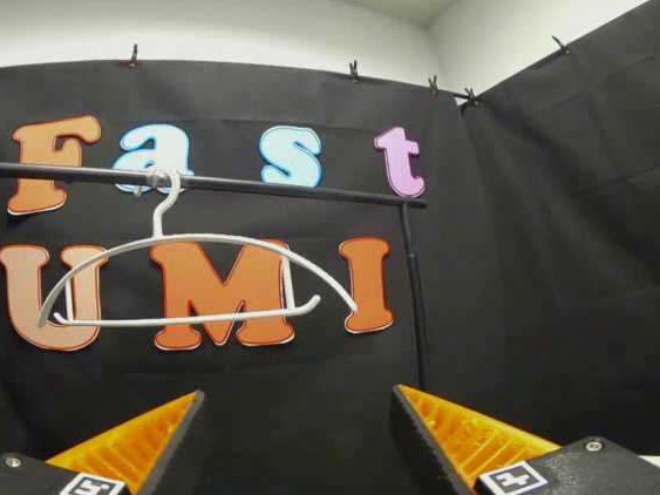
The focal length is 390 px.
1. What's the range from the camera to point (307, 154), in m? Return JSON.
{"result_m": 1.168}
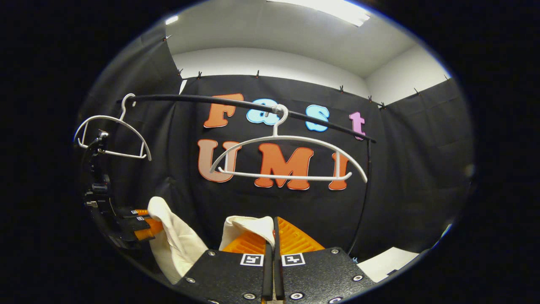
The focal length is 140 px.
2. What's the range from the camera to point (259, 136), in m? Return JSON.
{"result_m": 0.971}
